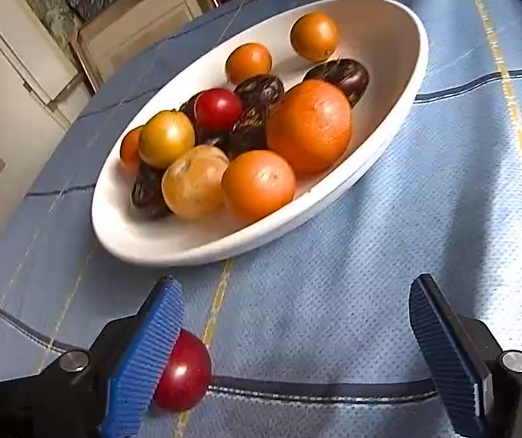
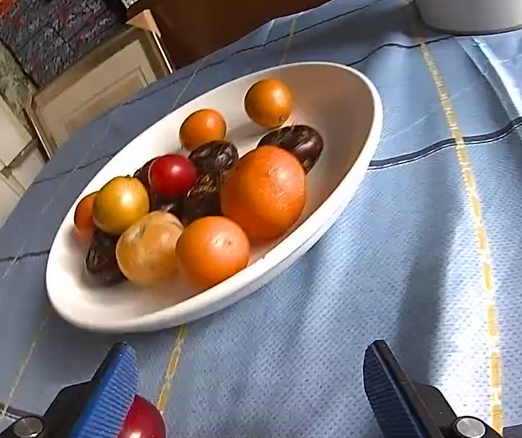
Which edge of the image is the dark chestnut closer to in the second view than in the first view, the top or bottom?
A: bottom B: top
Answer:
A
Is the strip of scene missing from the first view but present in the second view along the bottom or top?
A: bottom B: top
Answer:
B
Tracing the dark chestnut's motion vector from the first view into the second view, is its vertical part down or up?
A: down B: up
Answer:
A
